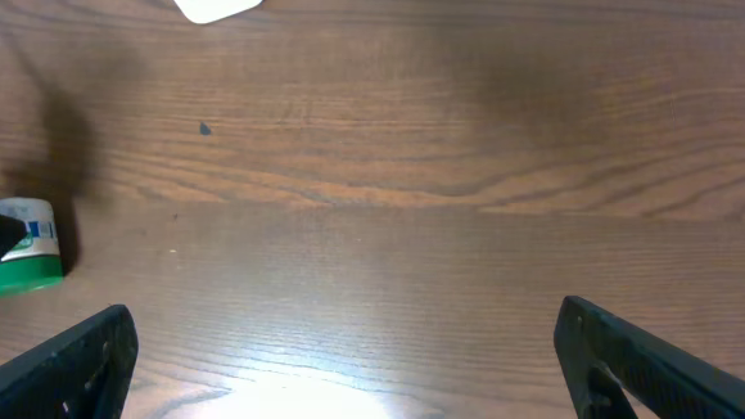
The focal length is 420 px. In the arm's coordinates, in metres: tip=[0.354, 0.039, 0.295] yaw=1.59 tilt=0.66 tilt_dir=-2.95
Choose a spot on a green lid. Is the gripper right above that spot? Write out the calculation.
Green lid: at (28, 273)
Going straight down, the gripper lands at: (383, 292)
Error right in the image ≈ -0.324 m
Error up in the image ≈ 0.016 m
Image right, in the arm's axes = (cos(yaw), sin(yaw)) = (cos(1.59), sin(1.59)) = (-0.019, 1.000)
Image up, in the arm's axes = (-sin(yaw), cos(yaw)) = (-1.000, -0.019)
Move = error right * image right + error up * image up = -0.324 * (-0.019, 1.000) + 0.016 * (-1.000, -0.019) = (-0.010, -0.324) m
New position = tip + move = (0.354, 0.039) + (-0.010, -0.324) = (0.344, -0.285) m
Distance to move = sqrt((-0.010)^2 + (-0.324)^2) = 0.324 m
Lined up (within 0.02 m)? 0.324 >= 0.02, so no
